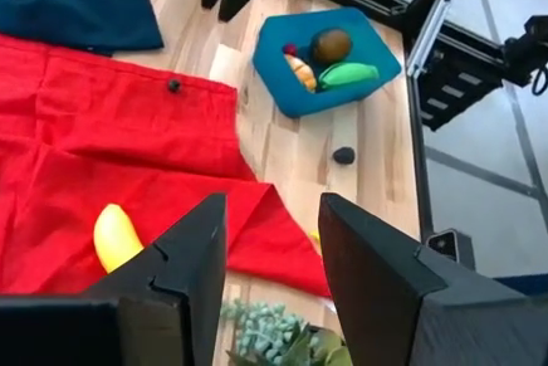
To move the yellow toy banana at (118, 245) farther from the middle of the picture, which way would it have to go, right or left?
Left
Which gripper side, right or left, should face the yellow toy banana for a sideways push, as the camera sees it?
Left
